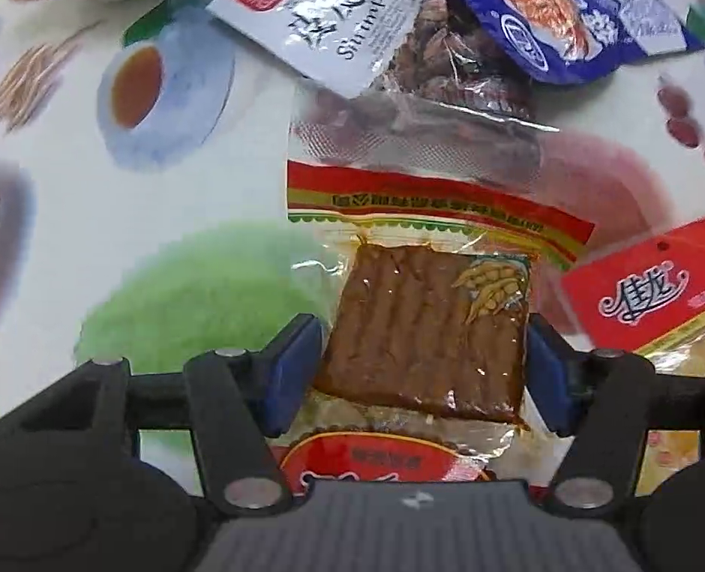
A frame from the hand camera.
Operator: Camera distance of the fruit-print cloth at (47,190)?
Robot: approximately 21.9 cm
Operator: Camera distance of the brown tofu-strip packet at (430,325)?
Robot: approximately 14.7 cm
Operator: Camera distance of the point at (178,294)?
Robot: approximately 20.1 cm
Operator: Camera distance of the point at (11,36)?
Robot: approximately 26.3 cm
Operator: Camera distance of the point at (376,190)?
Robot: approximately 16.0 cm
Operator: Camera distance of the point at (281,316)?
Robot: approximately 19.8 cm
